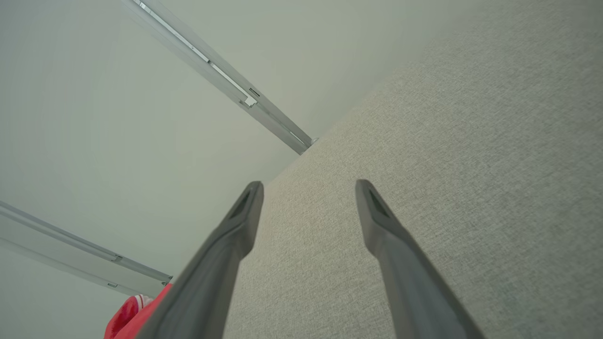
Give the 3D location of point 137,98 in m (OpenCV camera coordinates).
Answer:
(-0.437, -0.188, 0.613)

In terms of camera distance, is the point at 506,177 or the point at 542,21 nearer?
the point at 506,177

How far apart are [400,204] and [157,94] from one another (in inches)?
26.09

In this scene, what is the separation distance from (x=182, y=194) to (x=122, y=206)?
223mm

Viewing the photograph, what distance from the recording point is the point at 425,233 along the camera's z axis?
7.16 inches

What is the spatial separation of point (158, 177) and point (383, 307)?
77.8 centimetres

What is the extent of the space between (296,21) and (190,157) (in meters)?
0.49

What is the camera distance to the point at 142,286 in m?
0.95

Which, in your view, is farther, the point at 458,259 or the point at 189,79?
the point at 189,79

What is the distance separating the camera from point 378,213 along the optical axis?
0.09m

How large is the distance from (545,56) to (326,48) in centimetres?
46.4

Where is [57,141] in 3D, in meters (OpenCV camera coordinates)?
(-0.722, -0.079, 0.657)

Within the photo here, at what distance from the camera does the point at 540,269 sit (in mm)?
125

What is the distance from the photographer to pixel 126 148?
0.69 meters

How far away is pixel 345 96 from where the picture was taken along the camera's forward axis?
653mm

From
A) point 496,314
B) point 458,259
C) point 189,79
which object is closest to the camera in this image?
point 496,314

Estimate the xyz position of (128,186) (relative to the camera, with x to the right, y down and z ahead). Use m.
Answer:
(-0.568, 0.059, 0.754)

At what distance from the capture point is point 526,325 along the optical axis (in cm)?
11.8

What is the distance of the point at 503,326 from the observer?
0.12m

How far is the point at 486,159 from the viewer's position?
180 mm

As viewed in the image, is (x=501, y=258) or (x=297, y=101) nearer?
(x=501, y=258)

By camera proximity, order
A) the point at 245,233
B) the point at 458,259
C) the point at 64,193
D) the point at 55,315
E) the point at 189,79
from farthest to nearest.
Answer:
the point at 55,315
the point at 64,193
the point at 189,79
the point at 458,259
the point at 245,233

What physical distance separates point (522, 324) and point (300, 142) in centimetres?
63.5
